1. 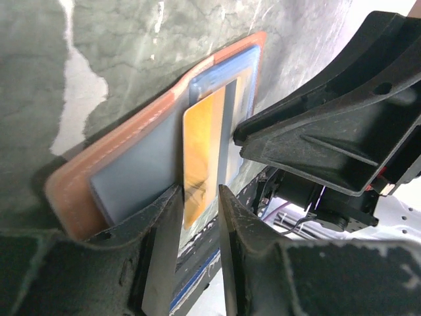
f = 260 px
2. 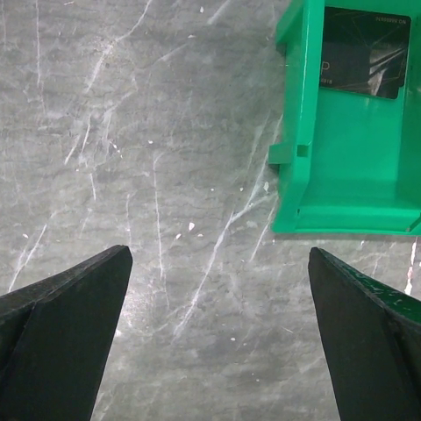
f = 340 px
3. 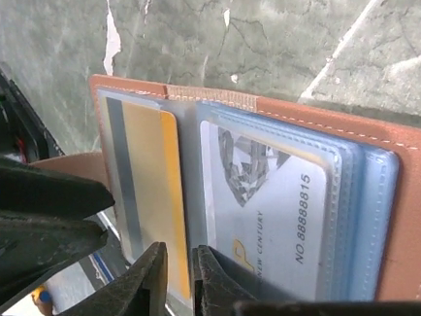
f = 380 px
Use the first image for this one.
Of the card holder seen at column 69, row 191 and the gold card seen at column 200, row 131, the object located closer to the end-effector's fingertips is the gold card.
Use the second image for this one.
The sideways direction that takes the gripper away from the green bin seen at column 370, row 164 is left.
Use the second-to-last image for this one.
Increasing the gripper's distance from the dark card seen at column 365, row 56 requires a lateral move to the left.
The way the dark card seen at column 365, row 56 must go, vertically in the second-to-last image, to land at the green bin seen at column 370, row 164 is down.
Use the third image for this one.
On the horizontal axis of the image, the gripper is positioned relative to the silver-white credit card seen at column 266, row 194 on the left.
